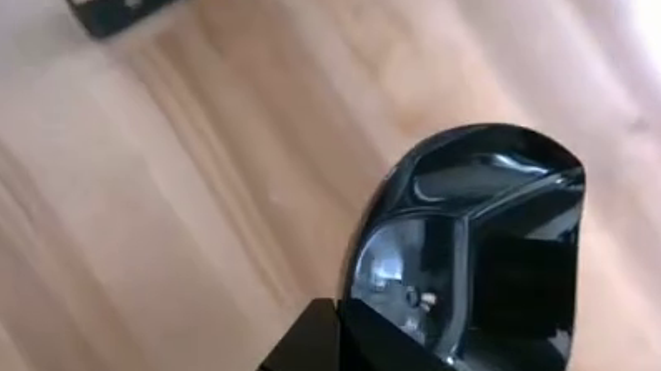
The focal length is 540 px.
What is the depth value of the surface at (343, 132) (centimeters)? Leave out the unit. 20.8
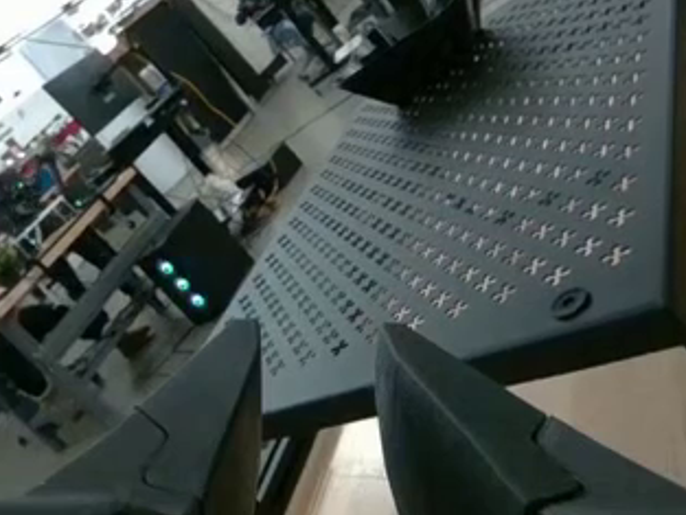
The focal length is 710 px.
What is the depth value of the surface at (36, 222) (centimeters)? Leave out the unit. 322.2
